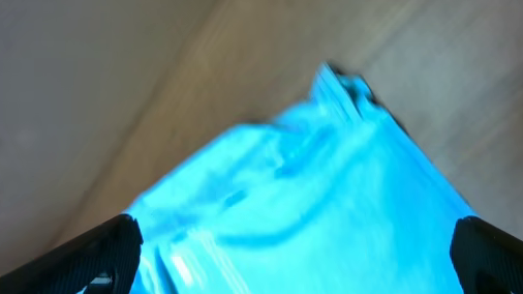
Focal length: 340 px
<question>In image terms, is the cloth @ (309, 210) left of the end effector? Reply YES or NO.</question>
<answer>NO</answer>
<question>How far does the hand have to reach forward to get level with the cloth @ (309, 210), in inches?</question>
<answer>approximately 7.4 inches</answer>
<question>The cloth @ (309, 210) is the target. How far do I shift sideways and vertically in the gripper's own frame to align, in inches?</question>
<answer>0.5 inches right; 6.1 inches down</answer>
